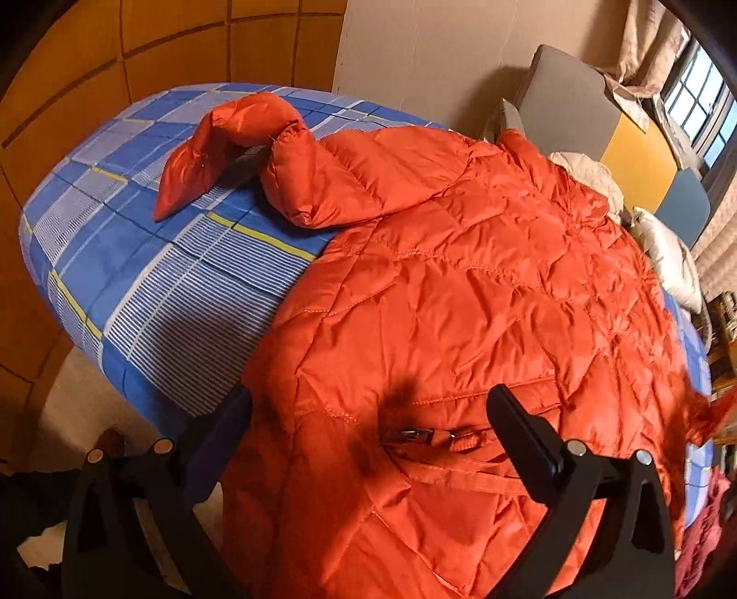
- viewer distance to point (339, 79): 123 cm
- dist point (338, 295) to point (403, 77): 153 cm
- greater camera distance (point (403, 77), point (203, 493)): point (403, 77)
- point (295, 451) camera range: 11 cm
